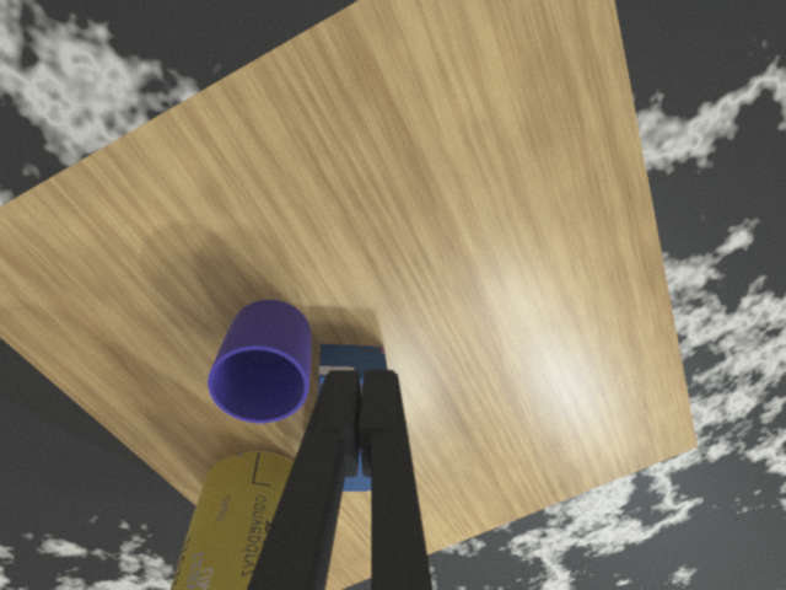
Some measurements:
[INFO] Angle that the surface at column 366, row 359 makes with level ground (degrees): 90
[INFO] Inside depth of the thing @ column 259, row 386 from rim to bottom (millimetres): 42
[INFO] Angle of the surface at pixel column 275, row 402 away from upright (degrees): 0
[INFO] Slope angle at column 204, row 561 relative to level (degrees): 90
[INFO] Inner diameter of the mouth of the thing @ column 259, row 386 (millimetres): 41
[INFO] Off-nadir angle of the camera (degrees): 29
